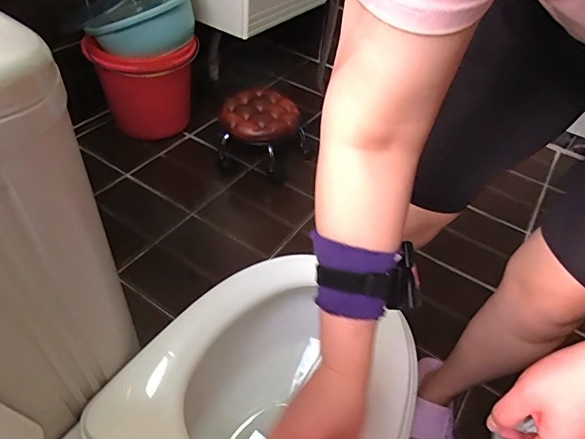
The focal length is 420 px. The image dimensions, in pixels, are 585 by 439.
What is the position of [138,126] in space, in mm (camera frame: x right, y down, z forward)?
(-593, -357, 1624)

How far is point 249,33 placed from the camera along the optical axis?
4.556ft

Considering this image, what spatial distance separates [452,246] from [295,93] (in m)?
1.02

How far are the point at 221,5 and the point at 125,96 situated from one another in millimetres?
464

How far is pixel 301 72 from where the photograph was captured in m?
2.00

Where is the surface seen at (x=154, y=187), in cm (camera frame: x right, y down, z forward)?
(-46.6, -10.9, 142.5)

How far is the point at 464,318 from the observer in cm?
101.6

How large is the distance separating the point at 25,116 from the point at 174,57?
1157 mm

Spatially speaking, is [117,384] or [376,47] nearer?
[376,47]

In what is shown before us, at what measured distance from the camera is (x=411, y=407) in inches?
21.67

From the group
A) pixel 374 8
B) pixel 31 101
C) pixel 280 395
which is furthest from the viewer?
pixel 280 395

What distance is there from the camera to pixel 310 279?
2.241ft

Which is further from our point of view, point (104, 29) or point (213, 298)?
point (104, 29)

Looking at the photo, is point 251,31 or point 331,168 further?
point 251,31

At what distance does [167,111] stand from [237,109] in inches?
11.31

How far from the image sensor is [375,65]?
296 mm

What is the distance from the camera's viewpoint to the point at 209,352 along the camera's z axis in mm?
595

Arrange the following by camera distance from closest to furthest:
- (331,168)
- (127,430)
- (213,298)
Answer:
(331,168) → (127,430) → (213,298)

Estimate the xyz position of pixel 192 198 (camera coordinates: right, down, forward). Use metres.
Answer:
(-0.342, -0.070, 1.447)

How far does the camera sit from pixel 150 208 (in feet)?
4.54

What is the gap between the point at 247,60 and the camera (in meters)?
1.82

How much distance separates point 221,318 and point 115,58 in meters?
0.99

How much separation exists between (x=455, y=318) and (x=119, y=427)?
0.80m
